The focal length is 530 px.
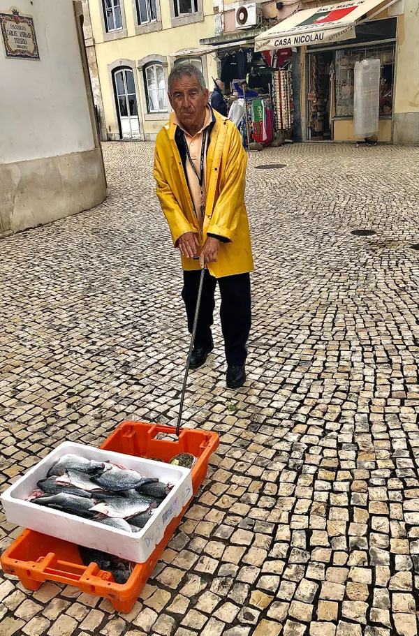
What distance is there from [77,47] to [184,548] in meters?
8.59

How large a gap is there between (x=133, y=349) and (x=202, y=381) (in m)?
0.81

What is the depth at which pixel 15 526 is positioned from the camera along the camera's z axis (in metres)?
2.52

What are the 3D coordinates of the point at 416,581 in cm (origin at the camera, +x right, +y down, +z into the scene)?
(81, 103, 206)

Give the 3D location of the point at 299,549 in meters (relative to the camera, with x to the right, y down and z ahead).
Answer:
(0.39, 0.99, 2.26)

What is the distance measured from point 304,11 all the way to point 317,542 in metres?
15.9

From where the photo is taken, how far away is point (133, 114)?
20969 mm

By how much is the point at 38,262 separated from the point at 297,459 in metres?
4.79

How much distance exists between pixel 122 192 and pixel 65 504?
9226mm

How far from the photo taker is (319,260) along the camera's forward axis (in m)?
5.99

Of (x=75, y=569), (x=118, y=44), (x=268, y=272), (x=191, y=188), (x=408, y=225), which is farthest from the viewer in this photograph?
(x=118, y=44)

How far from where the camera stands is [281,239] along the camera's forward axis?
6.91 meters

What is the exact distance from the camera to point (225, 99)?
51.0 ft

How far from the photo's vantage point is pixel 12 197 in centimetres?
771

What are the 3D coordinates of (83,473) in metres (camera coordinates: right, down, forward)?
(-0.55, 0.68, 2.31)

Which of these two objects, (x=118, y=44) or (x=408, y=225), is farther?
(x=118, y=44)

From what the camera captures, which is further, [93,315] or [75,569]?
[93,315]

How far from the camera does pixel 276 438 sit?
118 inches

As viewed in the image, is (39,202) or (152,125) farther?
(152,125)

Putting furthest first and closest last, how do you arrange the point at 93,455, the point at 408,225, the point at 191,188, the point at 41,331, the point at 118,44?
the point at 118,44 > the point at 408,225 > the point at 41,331 > the point at 191,188 > the point at 93,455

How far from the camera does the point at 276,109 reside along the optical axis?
620 inches

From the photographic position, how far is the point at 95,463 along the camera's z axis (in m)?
2.36

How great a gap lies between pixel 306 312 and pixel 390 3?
11.5m
